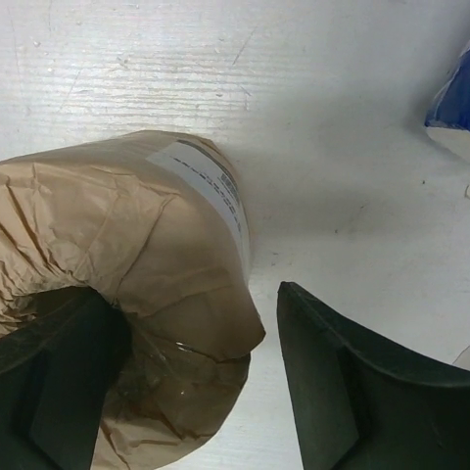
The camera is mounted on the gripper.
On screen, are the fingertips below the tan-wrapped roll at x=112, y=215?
Yes.

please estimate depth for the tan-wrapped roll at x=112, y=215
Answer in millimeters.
Looks like 112 mm.

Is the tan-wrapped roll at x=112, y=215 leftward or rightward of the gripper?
I'd say left.

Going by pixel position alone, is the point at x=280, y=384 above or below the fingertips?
The point at x=280, y=384 appears below the fingertips in the picture.

